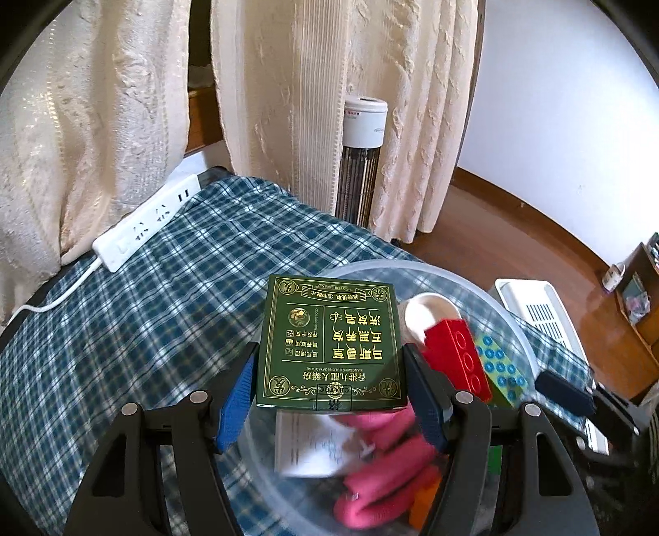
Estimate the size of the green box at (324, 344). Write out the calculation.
Real size ~ 6.3 cm
Edge pixels: (261, 340), (401, 351)
Size in the image = sqrt((401 - 261)**2 + (351 - 340)**2) = 140 px
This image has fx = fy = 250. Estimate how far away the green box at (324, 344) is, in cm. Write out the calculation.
Depth = focal length * real size / size in the image = 250 * 6.3 / 140 = 11.2 cm
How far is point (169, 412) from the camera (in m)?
0.07
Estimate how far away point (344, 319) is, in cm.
11.6
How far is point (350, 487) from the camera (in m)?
0.10
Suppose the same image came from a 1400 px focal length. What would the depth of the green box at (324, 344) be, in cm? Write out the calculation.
Depth = focal length * real size / size in the image = 1400 * 6.3 / 140 = 63.0 cm
